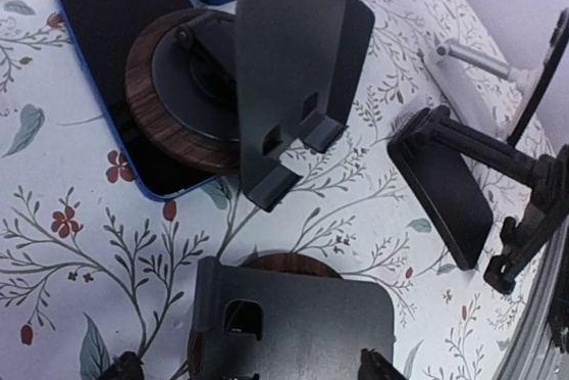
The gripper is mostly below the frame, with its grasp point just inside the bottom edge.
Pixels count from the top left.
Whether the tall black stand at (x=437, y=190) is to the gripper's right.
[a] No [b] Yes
[b] Yes

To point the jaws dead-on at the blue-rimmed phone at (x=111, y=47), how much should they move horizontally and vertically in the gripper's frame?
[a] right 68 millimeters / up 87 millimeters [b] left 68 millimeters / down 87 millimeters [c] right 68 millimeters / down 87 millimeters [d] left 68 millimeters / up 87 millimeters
[d] left 68 millimeters / up 87 millimeters

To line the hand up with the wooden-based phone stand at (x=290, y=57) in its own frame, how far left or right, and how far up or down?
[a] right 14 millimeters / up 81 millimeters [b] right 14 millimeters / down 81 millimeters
[a] right 14 millimeters / up 81 millimeters

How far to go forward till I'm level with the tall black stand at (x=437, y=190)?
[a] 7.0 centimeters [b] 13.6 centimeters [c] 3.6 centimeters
[b] 13.6 centimeters

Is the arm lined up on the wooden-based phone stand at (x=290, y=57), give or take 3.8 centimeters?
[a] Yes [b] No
[b] No

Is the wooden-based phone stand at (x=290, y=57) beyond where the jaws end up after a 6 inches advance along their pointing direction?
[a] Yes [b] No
[b] No

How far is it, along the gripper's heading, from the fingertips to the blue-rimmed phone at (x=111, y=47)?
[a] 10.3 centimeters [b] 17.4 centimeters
[a] 10.3 centimeters

